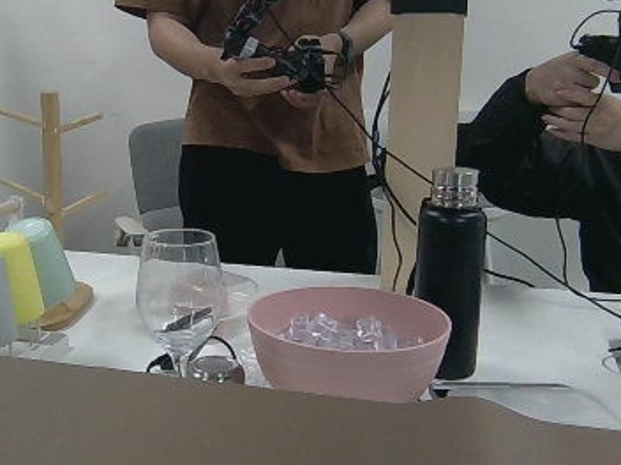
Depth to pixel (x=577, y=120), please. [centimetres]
124 cm
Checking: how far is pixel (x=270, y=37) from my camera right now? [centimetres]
152 cm
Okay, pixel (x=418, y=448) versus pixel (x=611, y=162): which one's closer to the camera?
Pixel (x=418, y=448)
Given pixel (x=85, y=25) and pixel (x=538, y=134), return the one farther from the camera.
Pixel (x=85, y=25)
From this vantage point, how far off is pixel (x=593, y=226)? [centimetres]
151 cm
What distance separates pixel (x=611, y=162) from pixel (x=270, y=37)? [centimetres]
63 cm
